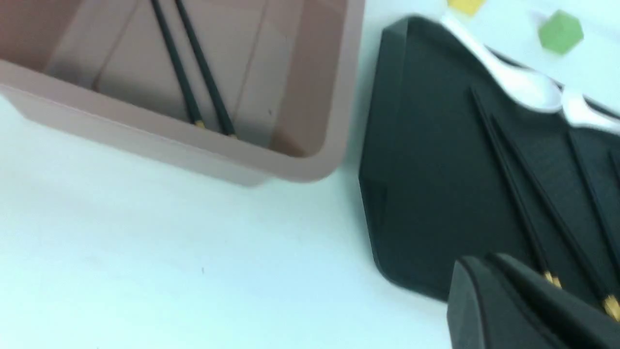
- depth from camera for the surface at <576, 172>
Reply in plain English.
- The surface at <576, 172> has a depth from the camera of 0.467 meters.
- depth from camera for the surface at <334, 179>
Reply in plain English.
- The surface at <334, 179> has a depth from the camera of 0.360 meters.
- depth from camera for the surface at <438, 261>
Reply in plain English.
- The surface at <438, 261> has a depth from the camera of 0.357 meters.
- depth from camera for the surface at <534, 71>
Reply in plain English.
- The surface at <534, 71> has a depth from the camera of 0.533 meters.
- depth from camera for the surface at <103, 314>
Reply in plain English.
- The surface at <103, 314> has a depth from the camera of 0.257 meters.
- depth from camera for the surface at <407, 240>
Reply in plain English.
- The surface at <407, 240> has a depth from the camera of 0.356 meters.
